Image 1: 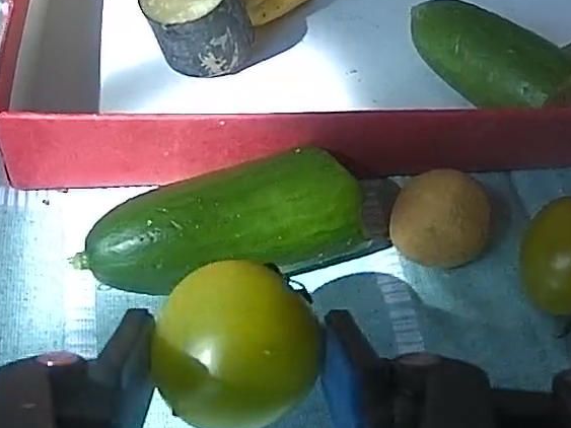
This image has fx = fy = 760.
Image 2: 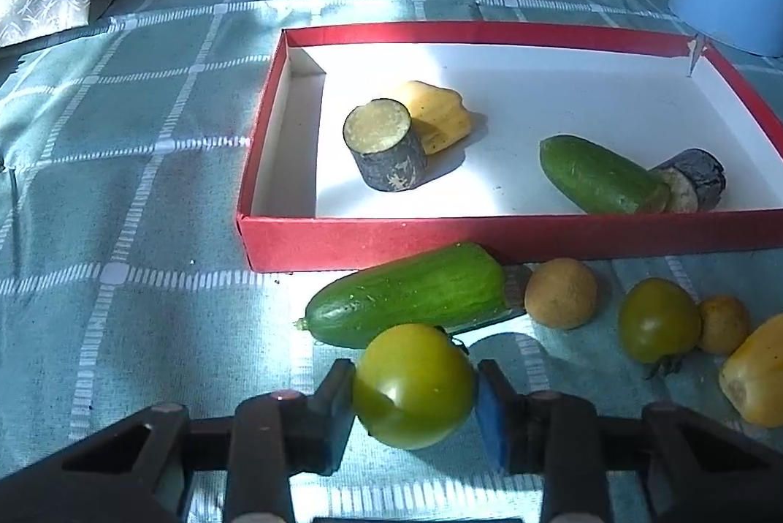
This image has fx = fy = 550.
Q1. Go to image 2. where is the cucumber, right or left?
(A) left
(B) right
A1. B

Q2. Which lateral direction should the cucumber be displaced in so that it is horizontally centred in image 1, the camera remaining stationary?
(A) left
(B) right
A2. A

